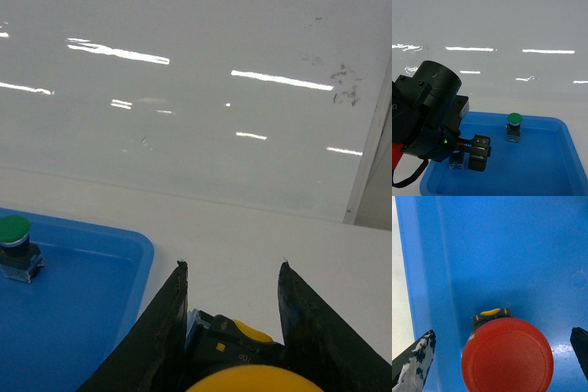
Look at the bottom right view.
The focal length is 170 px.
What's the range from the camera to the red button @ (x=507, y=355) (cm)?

7.3cm

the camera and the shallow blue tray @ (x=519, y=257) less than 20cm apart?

yes

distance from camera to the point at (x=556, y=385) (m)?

0.134m

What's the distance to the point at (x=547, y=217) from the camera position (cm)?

14.5cm

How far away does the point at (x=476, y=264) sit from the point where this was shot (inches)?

5.5in

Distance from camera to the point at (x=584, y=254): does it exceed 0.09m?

yes

